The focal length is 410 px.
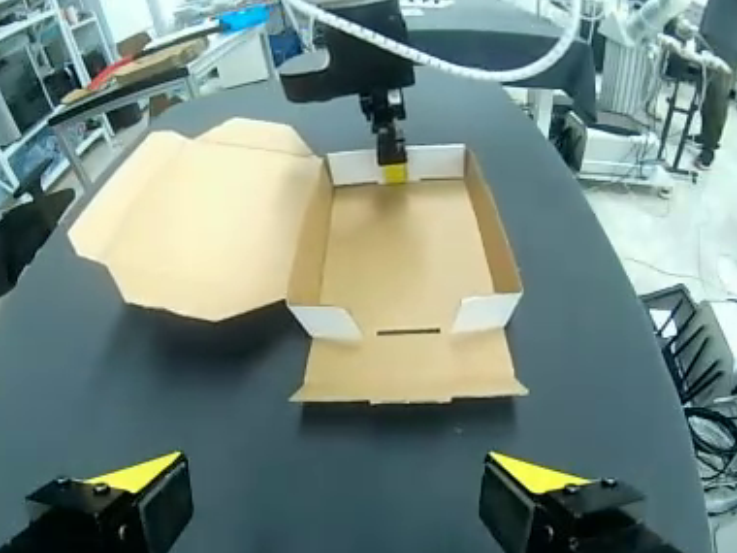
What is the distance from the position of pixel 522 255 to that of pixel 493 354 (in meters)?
0.11

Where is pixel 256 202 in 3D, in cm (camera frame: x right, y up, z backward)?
(-9.0, 6.1, -32.2)

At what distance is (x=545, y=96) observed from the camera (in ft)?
4.17

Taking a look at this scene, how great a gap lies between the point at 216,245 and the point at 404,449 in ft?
0.62

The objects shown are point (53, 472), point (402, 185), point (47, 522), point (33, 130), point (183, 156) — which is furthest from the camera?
point (33, 130)

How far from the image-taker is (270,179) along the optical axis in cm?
34.9

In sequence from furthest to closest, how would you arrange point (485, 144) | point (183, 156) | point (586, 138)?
point (586, 138), point (485, 144), point (183, 156)

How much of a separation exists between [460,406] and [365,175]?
26.8cm

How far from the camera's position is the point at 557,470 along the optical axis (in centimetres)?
20.8

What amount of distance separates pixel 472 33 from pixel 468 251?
3.420ft

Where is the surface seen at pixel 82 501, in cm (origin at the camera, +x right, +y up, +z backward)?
(-5.8, -4.5, -5.9)

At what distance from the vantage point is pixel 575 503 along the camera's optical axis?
6.7 cm

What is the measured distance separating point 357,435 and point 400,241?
181 millimetres

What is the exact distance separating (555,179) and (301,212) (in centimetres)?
29.0

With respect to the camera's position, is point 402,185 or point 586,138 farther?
point 586,138

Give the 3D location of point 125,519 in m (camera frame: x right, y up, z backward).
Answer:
(-0.051, -0.050, -0.063)

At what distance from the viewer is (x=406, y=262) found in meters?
0.34

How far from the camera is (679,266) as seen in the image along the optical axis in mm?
1331

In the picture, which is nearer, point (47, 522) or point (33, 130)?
point (47, 522)

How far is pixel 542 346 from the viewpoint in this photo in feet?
0.89

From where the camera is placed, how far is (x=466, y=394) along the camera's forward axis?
242mm

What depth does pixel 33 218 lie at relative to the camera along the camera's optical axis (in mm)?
1244

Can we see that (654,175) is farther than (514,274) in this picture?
Yes
